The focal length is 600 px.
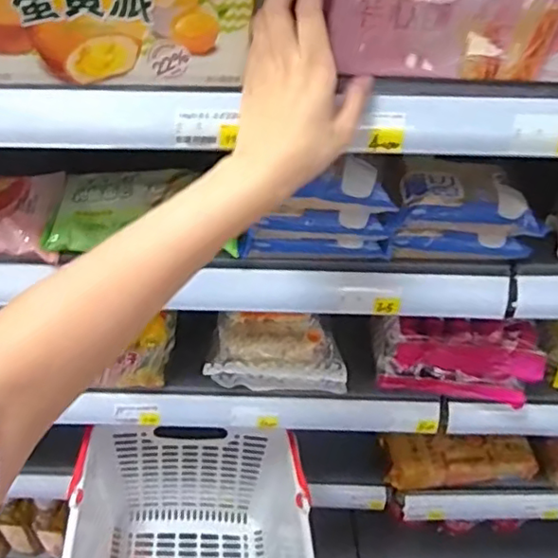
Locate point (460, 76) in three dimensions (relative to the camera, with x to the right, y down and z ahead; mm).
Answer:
(131, -152, 454)

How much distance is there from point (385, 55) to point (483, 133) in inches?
3.69

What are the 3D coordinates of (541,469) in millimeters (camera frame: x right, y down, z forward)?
(398, 291, 1023)

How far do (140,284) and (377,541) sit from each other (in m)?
1.159

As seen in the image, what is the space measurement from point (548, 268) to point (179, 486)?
64.0 cm

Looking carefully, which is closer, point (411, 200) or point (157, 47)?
point (157, 47)

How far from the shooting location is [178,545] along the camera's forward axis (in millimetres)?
971

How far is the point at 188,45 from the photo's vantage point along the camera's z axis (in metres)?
0.409

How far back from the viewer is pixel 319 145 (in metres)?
0.387

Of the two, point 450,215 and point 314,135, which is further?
point 450,215

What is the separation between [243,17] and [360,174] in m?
0.186

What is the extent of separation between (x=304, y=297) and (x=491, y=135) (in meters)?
0.239

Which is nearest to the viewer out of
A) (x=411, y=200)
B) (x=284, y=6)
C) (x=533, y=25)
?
(x=284, y=6)

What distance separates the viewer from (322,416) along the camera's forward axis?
2.639 feet

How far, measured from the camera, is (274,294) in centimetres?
61.7

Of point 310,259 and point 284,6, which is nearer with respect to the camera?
point 284,6

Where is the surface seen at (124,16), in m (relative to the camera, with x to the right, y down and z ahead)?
(-0.108, -0.183, 0.389)

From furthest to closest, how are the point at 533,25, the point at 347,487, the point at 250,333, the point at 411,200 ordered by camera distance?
the point at 347,487 > the point at 250,333 > the point at 411,200 > the point at 533,25

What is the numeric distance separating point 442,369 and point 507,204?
10.72 inches

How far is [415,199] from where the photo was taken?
561mm

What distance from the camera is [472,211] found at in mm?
574

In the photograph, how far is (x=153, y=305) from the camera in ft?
1.142

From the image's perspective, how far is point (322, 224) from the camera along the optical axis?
56.6 cm
